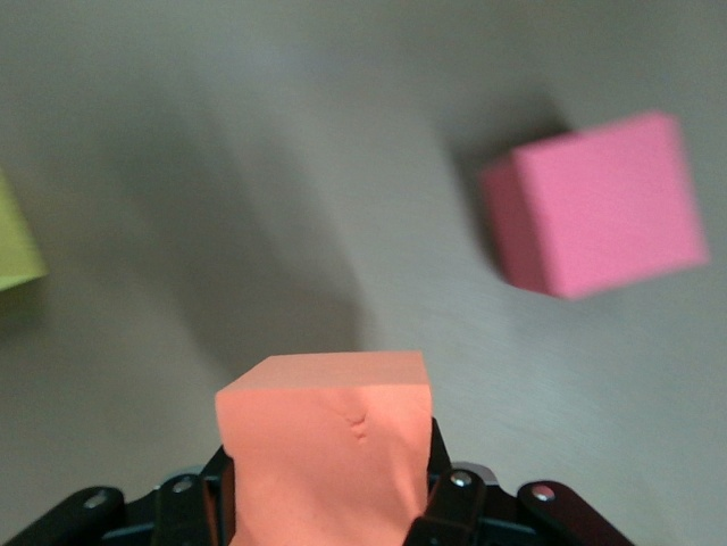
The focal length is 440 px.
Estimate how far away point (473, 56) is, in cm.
22.7
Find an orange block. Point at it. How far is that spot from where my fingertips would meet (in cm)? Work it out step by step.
Where the fingertips would meet: at (337, 435), depth ≈ 16.4 cm
Orange block: at (326, 432), depth ≈ 12.4 cm
Ahead = object depth - fingertip depth = 12.4 - 16.4 = -4.0 cm
Right of the fingertips ≈ 0.0 cm
Down from the fingertips ≈ -1.5 cm
Straight-line distance = sqrt(ahead^2 + right^2 + down^2) = sqrt((-4.0)^2 + 0.0^2 + (-1.5)^2) = 4.3 cm
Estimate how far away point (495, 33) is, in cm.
22.6
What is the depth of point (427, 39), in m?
0.226
